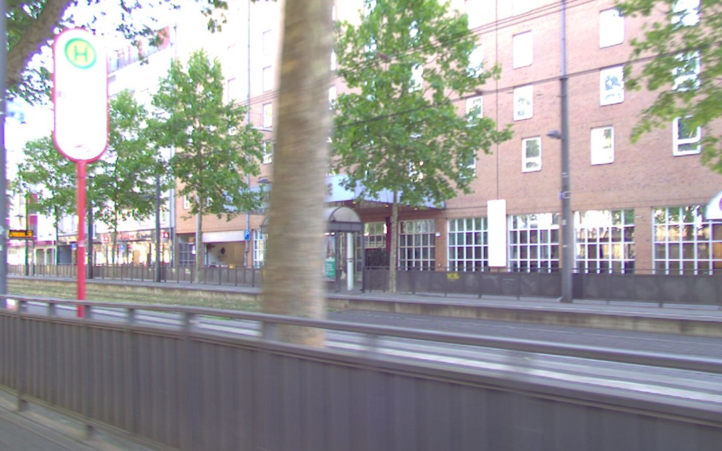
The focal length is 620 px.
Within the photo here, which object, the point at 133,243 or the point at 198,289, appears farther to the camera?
the point at 133,243

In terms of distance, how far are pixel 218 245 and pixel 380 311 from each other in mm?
37317

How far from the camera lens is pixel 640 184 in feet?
92.1

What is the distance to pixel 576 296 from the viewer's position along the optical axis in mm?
17172

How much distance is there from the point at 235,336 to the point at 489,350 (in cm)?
431

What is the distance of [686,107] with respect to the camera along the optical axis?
625 inches

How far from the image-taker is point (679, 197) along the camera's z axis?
2679cm

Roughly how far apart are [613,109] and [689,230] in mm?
7092

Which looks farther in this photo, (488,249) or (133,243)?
(133,243)

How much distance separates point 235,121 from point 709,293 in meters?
24.3

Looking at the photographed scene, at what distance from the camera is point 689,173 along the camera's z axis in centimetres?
2656

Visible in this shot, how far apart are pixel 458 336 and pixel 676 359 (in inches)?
173

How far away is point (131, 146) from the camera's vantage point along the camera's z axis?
129 ft

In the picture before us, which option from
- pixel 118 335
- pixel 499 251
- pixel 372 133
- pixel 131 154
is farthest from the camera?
pixel 131 154

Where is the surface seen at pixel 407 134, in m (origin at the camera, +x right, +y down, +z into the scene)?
(1.59, -2.97, 21.09)

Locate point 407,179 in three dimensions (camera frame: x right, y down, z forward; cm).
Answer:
(183, -173, 2410)

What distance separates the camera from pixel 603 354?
9900 millimetres

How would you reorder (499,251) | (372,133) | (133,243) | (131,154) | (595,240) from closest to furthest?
1. (372,133)
2. (499,251)
3. (595,240)
4. (131,154)
5. (133,243)

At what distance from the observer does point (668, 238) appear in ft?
89.5

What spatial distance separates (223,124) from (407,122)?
45.5ft

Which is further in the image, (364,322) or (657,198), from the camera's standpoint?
(657,198)

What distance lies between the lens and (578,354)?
9.96m

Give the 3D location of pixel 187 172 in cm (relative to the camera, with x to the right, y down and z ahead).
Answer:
(-856, -252, 3156)
